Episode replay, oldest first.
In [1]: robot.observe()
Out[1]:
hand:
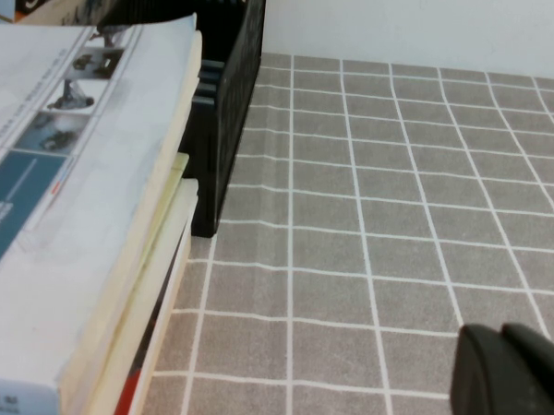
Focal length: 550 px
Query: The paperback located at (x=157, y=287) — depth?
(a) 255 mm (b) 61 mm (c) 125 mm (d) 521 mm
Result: (a) 255 mm
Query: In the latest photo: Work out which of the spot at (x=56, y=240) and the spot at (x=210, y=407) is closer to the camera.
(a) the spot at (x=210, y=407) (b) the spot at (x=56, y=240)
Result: (b) the spot at (x=56, y=240)
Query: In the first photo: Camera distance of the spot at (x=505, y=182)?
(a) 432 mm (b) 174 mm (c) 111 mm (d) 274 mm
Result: (a) 432 mm
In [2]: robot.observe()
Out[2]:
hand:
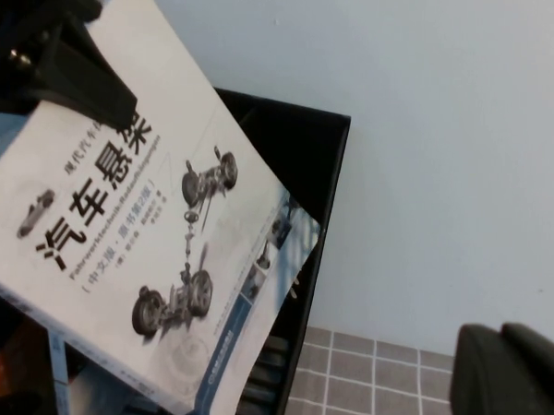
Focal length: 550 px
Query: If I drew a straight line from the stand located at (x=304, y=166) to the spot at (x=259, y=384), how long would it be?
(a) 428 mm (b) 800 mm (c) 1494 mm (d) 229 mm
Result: (d) 229 mm
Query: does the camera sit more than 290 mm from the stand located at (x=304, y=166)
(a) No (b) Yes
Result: (b) Yes
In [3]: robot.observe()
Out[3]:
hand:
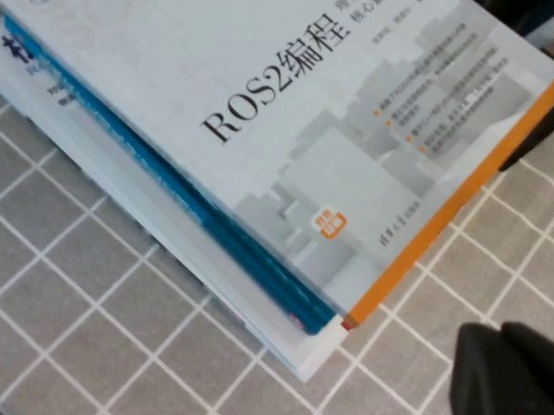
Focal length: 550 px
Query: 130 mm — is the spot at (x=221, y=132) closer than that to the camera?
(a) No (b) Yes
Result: (a) No
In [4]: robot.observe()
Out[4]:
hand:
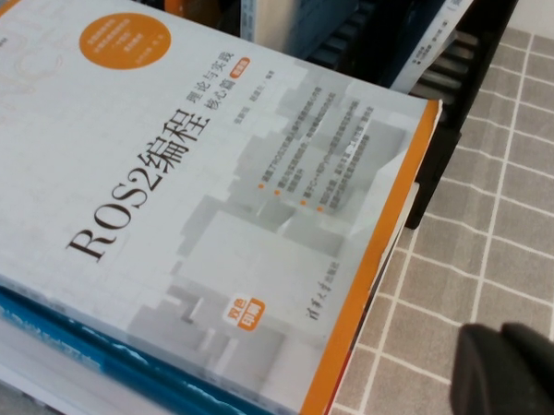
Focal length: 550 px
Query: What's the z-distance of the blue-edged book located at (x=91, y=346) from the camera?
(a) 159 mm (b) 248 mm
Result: (b) 248 mm
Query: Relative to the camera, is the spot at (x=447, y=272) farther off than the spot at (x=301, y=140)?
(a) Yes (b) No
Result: (a) Yes
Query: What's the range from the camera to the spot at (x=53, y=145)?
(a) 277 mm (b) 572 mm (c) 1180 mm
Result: (a) 277 mm
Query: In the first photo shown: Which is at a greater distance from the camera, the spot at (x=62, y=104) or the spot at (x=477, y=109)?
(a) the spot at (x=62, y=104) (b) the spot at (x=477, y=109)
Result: (b) the spot at (x=477, y=109)
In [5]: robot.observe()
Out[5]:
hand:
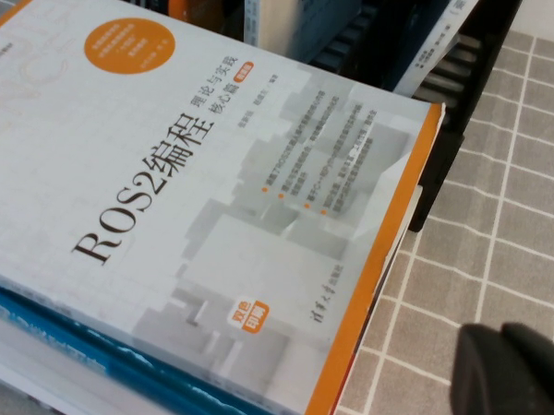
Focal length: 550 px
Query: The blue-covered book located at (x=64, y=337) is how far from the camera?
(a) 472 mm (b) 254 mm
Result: (b) 254 mm
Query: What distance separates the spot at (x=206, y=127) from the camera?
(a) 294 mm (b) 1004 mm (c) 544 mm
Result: (a) 294 mm
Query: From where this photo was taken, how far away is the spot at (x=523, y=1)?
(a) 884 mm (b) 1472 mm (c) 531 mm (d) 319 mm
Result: (c) 531 mm
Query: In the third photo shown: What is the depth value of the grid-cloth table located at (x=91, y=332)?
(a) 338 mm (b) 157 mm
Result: (a) 338 mm
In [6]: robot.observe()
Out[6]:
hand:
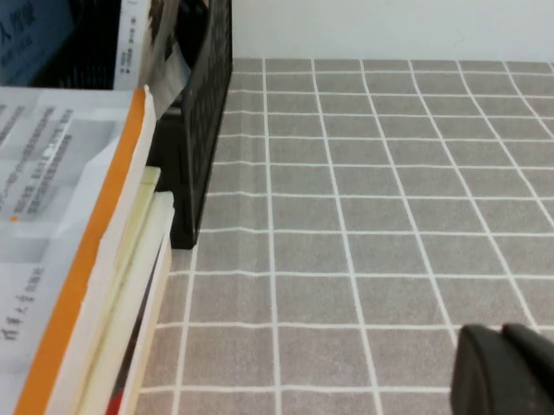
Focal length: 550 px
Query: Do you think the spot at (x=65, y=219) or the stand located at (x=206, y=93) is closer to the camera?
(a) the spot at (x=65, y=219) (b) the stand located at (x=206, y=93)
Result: (a) the spot at (x=65, y=219)
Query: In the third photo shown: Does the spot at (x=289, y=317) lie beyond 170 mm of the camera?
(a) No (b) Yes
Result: (b) Yes
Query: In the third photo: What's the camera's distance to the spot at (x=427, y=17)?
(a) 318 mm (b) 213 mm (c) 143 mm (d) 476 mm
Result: (a) 318 mm
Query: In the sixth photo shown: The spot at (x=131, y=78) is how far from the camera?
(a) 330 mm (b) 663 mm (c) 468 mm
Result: (a) 330 mm
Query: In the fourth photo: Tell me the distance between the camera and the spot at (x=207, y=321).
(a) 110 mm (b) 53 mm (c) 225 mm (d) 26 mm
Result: (c) 225 mm
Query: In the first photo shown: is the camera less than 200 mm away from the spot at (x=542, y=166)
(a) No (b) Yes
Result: (a) No
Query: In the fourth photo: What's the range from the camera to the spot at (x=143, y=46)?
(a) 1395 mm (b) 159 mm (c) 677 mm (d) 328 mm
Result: (d) 328 mm
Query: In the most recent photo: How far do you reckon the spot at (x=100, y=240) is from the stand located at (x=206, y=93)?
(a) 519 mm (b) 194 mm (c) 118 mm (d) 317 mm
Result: (b) 194 mm
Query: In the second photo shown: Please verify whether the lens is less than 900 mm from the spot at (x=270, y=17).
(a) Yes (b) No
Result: (a) Yes
